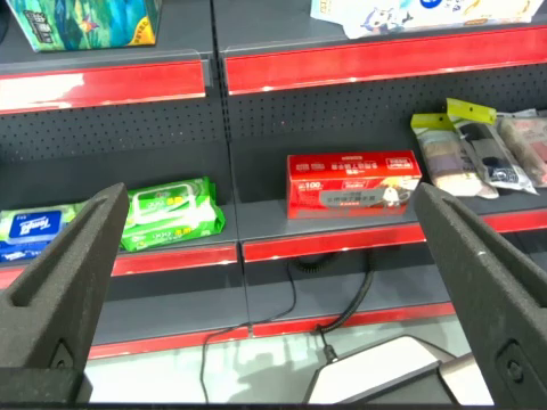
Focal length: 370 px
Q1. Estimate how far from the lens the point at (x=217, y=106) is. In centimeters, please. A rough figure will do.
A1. 73

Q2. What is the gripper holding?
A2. The gripper isn't holding anything.

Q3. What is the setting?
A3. It's a store-style display with dark grey shelves that have red edges.

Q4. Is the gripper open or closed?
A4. It's open.

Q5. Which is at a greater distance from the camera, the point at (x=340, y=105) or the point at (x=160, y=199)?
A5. point at (x=340, y=105)

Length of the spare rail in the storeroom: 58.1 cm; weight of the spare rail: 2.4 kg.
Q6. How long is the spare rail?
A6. 58.1 cm

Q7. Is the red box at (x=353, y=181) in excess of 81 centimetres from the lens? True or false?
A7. False.

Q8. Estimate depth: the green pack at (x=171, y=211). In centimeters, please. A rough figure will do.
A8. 60

